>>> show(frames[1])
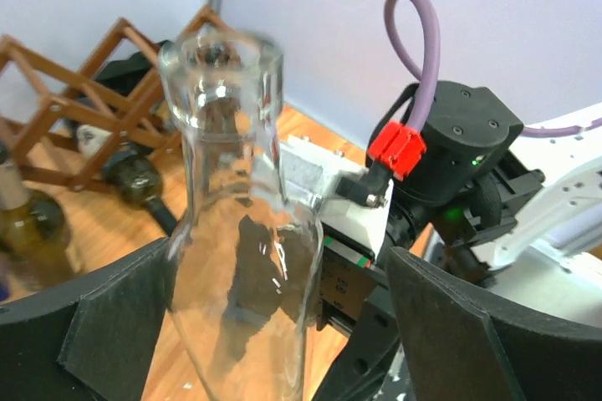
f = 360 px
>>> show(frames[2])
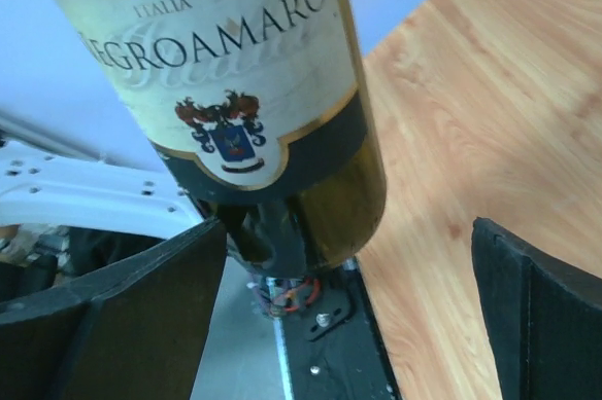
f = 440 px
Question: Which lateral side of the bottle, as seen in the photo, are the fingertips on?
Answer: Right

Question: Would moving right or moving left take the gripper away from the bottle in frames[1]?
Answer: Right

